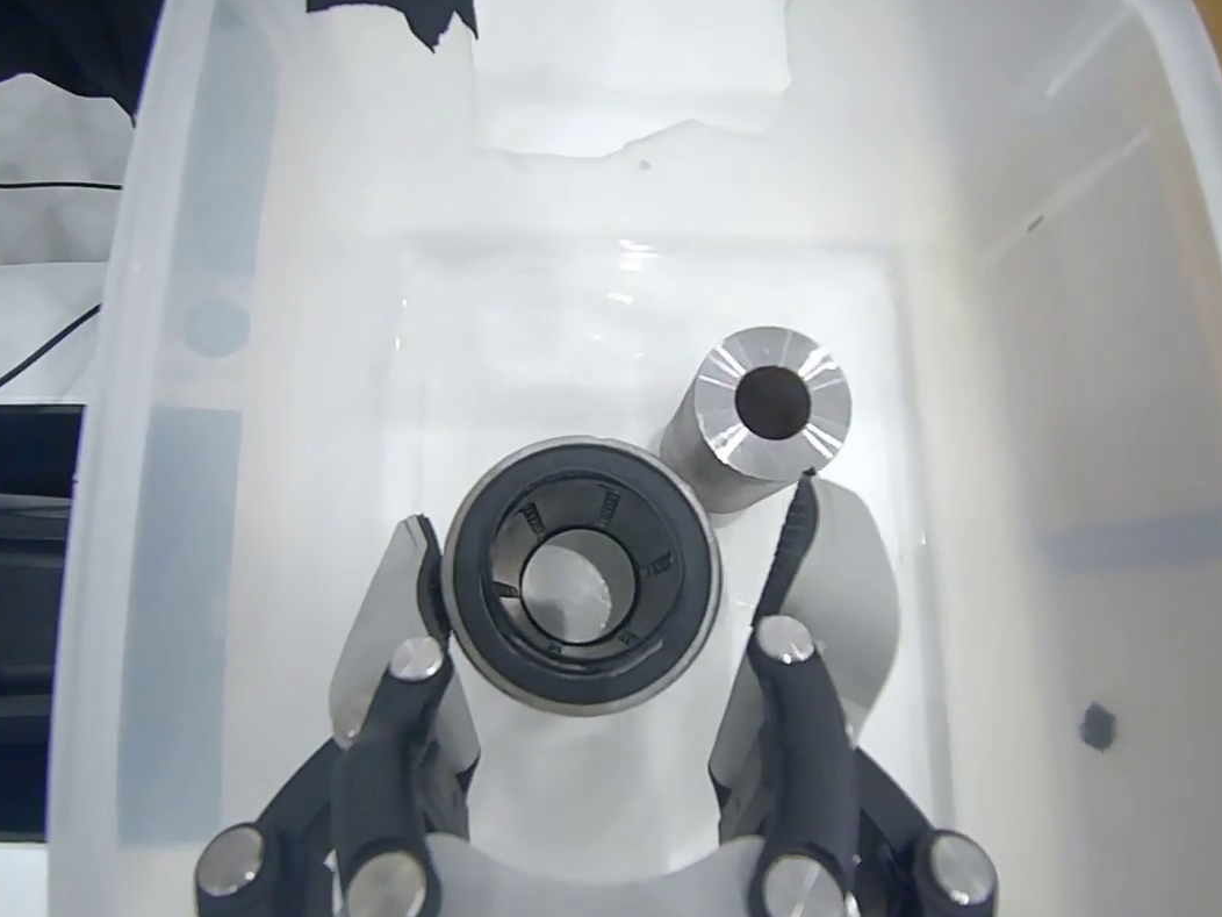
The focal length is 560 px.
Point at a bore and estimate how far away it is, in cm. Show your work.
Location: (761, 418)
Edges: (734, 403), (811, 403)
Span in the image = 811 − 734 = 77 px
Physical span ≈ 1.8 cm
Depth = focal length × physical span / span in the image = 560 × 1.8 / 77 = 13.1 cm
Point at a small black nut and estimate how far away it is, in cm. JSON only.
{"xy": [1097, 724], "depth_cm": 11.7}
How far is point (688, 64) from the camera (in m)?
0.125
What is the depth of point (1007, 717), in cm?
14.6
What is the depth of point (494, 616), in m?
0.100
